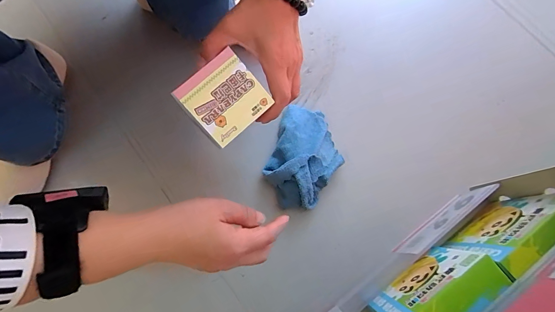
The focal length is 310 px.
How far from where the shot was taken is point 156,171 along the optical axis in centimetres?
45.1

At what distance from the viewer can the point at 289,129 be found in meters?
0.436

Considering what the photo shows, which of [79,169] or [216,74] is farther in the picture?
[79,169]

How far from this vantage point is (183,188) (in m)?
0.449

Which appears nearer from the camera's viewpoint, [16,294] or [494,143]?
[16,294]

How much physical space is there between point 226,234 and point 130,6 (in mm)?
451

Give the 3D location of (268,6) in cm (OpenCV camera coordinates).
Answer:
(-0.9, -14.1, 29.3)

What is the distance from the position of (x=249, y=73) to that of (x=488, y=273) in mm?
242

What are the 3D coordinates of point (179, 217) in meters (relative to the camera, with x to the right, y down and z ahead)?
(-0.084, 0.052, 0.264)

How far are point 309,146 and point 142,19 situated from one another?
35.1 centimetres

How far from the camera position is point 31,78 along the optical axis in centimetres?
37.4

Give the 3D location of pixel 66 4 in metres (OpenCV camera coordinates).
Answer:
(-0.358, -0.257, 0.527)

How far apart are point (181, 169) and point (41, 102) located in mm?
189

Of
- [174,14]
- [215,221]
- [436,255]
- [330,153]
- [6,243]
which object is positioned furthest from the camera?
[330,153]

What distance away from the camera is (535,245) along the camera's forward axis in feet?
0.641

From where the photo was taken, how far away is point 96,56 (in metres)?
0.507

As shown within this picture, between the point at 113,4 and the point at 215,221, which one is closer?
the point at 215,221

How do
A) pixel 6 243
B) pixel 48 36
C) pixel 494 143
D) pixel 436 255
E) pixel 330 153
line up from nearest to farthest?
pixel 6 243 < pixel 436 255 < pixel 330 153 < pixel 48 36 < pixel 494 143

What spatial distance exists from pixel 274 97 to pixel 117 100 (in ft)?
1.026

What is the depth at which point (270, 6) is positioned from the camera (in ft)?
0.961

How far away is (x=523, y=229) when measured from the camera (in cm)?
20.9

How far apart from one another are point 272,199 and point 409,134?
71.6cm

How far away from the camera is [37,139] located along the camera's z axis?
0.377m
